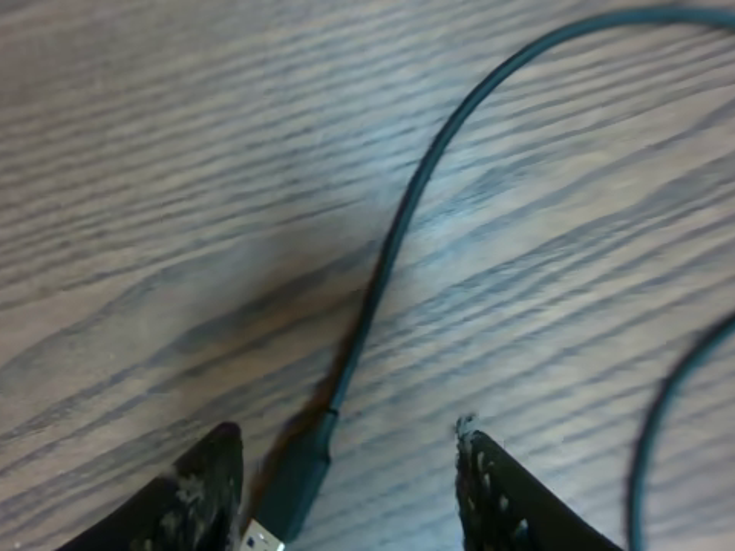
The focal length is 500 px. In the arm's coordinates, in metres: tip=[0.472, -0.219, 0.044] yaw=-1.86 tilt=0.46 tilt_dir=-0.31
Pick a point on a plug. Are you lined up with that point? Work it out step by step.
Plug: at (297, 482)
Spot straight below the gripper: (353, 393)
Offset right in the picture ≈ -0.015 m
Offset up in the picture ≈ -0.024 m
Picture right, in the arm's axes = (cos(yaw), sin(yaw)) = (cos(-1.86), sin(-1.86)) = (-0.285, -0.958)
Picture up, in the arm's axes = (-sin(yaw), cos(yaw)) = (0.958, -0.285)
Move = offset right × picture right + offset up × picture up = -0.015 × (-0.285, -0.958) + (-0.024) × (0.958, -0.285) = (-0.019, 0.021) m
New position = tip + move = (0.472, -0.219) + (-0.019, 0.021) = (0.453, -0.198) m
Length of the move = √((-0.019)² + 0.021²) = 0.028 m
Lined up (within 0.02 m)? 0.028 ≥ 0.02, so no
